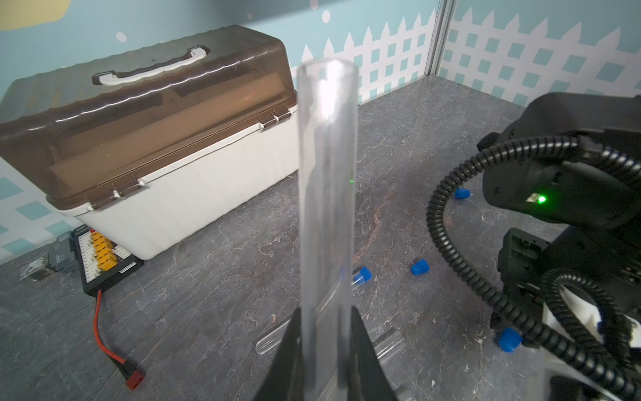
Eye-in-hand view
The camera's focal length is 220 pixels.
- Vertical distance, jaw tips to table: 19.5cm.
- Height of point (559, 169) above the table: 21.2cm.
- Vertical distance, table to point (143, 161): 14.4cm.
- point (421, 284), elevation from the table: 0.0cm.
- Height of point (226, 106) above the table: 16.5cm.
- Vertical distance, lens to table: 29.8cm.
